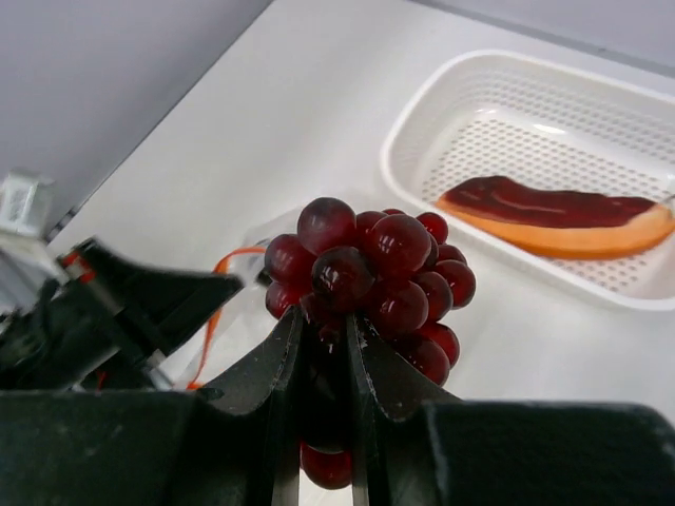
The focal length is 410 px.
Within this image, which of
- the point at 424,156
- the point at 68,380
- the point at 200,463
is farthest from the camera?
the point at 424,156

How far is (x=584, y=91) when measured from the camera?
1.568 feet

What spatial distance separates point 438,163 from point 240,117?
0.337 meters

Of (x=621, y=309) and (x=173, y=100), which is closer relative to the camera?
(x=621, y=309)

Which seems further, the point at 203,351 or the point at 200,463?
the point at 203,351

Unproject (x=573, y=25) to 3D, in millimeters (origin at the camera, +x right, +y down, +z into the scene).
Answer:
(337, -330, 583)

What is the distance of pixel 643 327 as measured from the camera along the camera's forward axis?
1.408 feet

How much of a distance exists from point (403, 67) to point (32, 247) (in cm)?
56.3

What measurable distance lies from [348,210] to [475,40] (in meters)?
0.622

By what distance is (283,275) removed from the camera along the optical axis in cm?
14.0

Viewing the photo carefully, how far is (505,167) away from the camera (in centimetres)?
53.2

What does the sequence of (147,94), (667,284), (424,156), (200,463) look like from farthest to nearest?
(147,94) → (424,156) → (667,284) → (200,463)

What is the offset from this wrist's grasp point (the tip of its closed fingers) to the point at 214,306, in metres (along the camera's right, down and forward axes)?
(-0.096, 0.020, 0.185)

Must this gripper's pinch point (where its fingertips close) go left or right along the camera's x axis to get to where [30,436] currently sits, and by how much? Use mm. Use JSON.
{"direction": "left", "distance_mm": 20}

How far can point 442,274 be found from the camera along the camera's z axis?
0.505 ft

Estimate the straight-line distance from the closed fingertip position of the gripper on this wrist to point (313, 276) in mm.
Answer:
27

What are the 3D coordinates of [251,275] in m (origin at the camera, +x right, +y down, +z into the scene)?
(-0.116, 0.026, 0.558)

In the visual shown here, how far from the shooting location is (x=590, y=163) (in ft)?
1.666

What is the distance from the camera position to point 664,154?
471 mm

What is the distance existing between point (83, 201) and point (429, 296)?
2.454 feet

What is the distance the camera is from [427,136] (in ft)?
1.808

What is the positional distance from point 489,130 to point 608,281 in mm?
245

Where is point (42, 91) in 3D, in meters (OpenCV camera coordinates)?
(-0.453, -0.254, 0.628)

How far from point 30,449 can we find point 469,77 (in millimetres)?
592

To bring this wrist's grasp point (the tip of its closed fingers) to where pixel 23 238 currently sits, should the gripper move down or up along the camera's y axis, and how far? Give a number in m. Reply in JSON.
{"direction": "up", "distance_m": 0.031}

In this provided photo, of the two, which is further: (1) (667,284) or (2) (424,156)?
(2) (424,156)

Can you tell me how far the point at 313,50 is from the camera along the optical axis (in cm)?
70.2
